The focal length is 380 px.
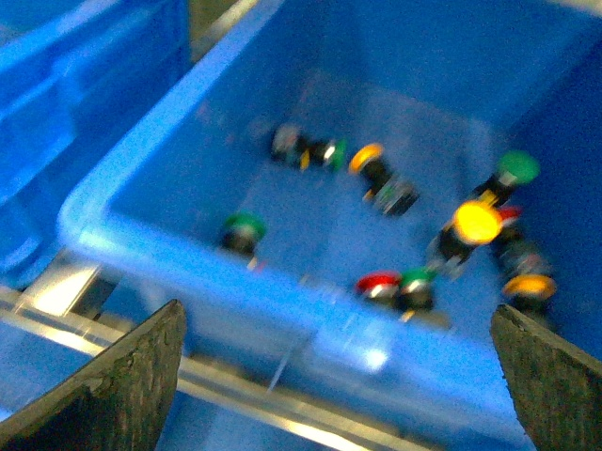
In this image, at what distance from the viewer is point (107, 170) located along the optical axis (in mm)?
160

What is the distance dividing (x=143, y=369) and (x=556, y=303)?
37.4 cm

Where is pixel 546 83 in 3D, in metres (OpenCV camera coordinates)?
(0.317, -0.192, 0.480)

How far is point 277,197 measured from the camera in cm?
39.3

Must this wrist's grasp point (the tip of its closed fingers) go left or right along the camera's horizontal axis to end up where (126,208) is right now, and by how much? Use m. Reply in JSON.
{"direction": "left", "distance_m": 0.085}

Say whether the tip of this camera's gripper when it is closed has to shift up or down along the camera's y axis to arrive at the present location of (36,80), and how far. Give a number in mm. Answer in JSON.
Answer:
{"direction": "up", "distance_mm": 114}

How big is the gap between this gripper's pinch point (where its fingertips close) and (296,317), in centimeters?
3.6

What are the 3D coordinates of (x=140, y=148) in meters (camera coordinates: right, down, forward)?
(-0.073, -0.038, 0.171)

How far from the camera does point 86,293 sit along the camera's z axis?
27.8 cm

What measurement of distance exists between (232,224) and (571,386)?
288 mm

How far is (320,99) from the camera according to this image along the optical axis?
1.692ft

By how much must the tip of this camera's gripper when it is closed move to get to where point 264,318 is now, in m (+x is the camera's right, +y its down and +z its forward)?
(-0.022, 0.011, 0.036)

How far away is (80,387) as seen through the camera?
6.6 centimetres

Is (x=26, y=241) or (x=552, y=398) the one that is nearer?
(x=552, y=398)

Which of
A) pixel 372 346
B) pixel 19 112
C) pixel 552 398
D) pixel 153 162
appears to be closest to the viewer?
pixel 552 398

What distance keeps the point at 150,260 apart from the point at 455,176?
0.420 m

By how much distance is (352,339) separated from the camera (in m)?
0.133

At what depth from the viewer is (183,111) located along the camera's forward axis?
0.639ft

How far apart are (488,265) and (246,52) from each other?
305 mm

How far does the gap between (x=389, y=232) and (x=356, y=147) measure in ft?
0.437

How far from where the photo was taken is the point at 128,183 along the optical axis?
160 millimetres

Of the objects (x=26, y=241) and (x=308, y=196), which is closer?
(x=26, y=241)

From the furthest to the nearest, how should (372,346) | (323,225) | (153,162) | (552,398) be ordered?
(323,225)
(153,162)
(372,346)
(552,398)

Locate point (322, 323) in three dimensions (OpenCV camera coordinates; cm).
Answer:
(0.8, 3.3, 13.5)

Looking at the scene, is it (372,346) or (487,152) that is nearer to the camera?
(372,346)

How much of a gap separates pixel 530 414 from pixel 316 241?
0.943ft

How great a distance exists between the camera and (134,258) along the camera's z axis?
5.43 inches
